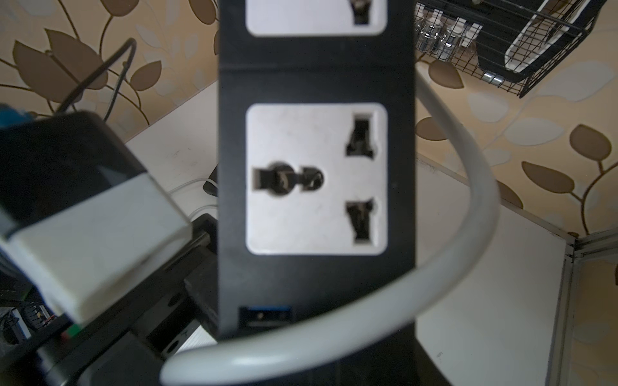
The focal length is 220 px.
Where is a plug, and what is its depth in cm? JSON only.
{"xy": [316, 146], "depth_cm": 5.6}
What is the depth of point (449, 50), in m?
0.32
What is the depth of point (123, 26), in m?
0.60
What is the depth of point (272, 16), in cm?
5.8
